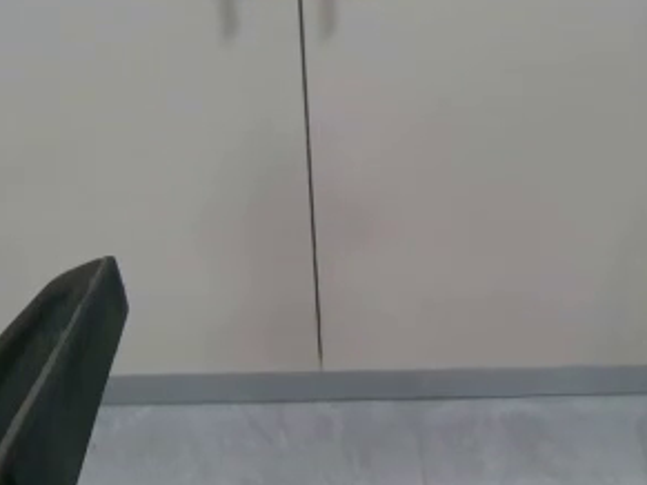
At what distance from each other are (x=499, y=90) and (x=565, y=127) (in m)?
0.081

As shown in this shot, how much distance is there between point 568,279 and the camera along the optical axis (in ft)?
2.707

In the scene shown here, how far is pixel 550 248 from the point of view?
31.45 inches

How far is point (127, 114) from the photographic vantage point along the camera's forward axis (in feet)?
2.296

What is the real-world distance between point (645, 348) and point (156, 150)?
0.631m

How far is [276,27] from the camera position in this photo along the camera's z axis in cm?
65.4

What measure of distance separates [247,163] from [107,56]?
160 mm

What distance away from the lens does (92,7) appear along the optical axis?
0.640 m

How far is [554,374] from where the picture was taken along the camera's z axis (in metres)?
0.997

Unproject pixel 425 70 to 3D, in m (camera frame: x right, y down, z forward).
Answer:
(0.093, -0.156, 0.676)

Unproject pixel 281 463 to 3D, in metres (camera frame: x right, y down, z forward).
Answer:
(-0.056, 0.294, 0.946)

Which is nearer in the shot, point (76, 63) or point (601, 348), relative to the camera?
point (76, 63)

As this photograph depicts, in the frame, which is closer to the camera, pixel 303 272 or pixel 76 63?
pixel 76 63

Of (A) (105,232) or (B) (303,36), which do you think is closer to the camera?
(B) (303,36)

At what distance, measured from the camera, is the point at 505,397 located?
101.7cm

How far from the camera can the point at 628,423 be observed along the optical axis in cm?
97.6

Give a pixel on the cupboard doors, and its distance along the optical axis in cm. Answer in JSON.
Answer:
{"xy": [525, 123], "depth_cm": 70.9}

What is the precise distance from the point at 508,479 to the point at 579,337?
20.8cm
